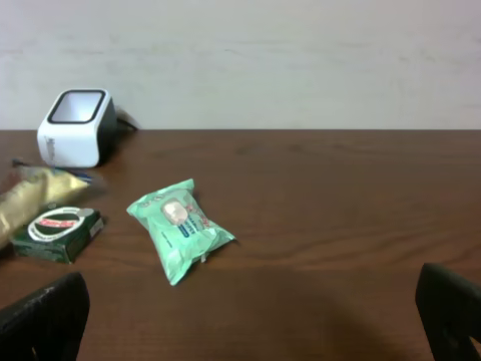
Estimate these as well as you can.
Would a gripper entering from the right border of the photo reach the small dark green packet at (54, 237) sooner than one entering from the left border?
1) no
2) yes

1

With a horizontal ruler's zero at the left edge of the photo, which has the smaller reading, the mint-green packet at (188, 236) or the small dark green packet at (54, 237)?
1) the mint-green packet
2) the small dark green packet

2

